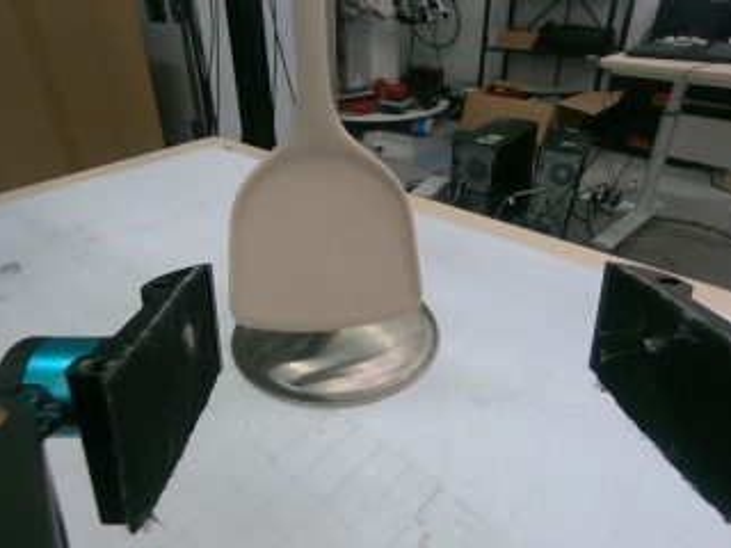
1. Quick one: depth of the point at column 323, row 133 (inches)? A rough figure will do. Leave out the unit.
9
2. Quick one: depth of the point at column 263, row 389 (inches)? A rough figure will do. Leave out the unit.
12
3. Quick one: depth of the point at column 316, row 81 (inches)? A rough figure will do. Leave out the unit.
9
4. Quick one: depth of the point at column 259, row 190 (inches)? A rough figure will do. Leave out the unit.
9
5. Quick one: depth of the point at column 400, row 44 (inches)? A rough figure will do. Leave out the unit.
130
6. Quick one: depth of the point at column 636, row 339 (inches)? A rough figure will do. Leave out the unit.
3
